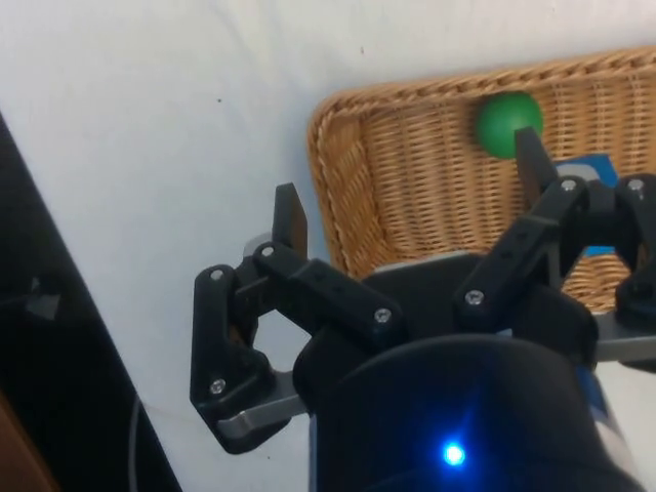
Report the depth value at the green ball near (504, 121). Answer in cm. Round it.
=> approx. 39 cm
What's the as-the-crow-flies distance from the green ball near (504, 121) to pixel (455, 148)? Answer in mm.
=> approx. 60 mm
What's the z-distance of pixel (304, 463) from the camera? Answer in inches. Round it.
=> approx. 27 in
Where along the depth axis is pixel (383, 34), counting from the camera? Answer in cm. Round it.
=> approx. 42 cm
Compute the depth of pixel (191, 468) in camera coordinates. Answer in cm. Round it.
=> approx. 72 cm
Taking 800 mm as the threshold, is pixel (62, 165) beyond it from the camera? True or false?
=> false
